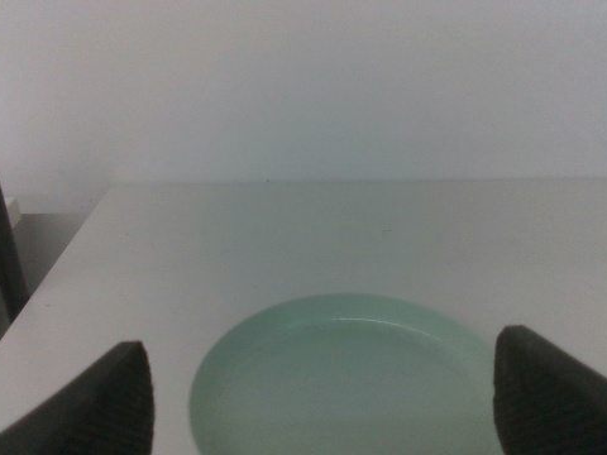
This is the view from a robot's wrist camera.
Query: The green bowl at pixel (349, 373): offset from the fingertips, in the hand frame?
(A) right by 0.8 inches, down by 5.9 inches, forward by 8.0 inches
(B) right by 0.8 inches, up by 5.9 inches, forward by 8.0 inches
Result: A
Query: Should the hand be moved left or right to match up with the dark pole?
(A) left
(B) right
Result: A
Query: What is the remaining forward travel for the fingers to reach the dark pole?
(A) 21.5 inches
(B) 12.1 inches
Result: B
